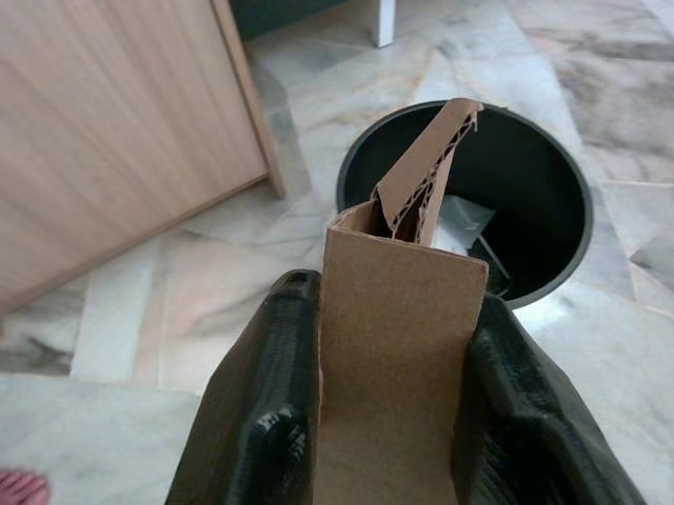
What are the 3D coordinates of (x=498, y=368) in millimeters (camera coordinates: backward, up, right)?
(-62, -17, 23)

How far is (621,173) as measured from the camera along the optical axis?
828 millimetres

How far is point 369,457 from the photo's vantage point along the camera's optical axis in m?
0.085

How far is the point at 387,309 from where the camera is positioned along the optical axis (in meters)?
0.074

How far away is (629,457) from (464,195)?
1.477 feet

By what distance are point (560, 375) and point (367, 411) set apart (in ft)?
0.117

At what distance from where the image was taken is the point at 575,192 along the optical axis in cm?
50.0

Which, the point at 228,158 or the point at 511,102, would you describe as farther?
the point at 511,102

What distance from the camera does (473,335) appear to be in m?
0.071

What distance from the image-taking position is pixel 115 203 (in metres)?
0.630

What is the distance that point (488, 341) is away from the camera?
0.219 feet

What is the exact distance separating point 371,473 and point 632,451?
72.1 centimetres

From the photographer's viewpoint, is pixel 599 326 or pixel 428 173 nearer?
pixel 428 173

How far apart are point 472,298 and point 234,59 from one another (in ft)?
1.796

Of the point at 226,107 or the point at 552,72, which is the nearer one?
the point at 226,107

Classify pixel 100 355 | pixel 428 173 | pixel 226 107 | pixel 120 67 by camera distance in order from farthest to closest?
pixel 100 355
pixel 226 107
pixel 120 67
pixel 428 173

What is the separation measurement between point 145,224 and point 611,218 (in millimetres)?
829

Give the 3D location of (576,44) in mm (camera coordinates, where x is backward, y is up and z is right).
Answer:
(-973, 472, 544)

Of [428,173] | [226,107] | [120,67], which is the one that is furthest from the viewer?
[226,107]

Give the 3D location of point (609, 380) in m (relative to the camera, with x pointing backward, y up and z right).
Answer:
(-0.659, -0.203, 0.420)

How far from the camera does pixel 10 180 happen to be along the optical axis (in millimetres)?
515

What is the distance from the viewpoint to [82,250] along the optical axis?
0.682 m

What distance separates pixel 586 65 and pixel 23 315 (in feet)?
4.119
